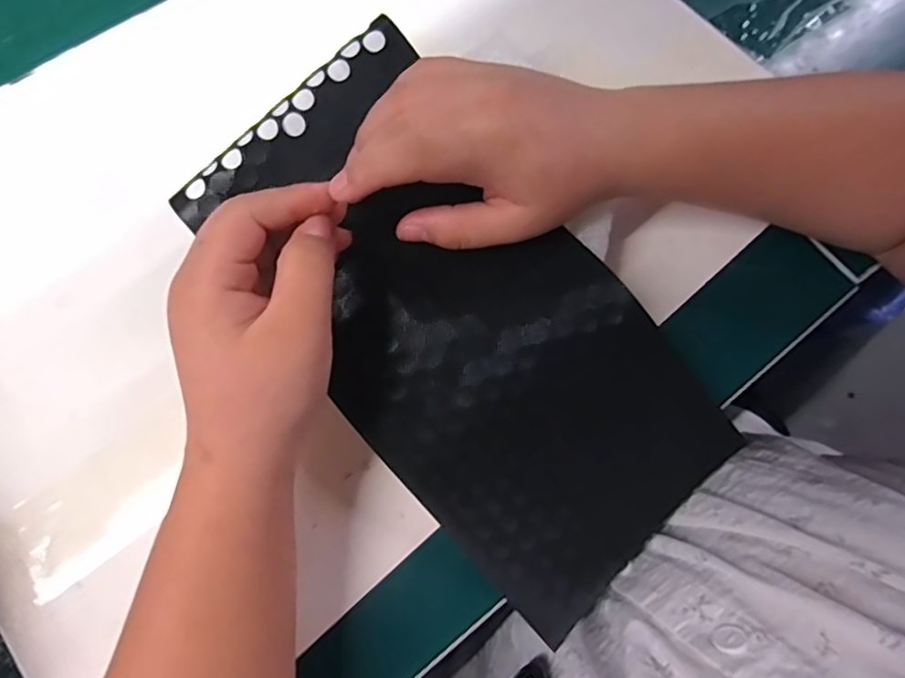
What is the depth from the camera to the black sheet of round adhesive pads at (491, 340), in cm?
25.3
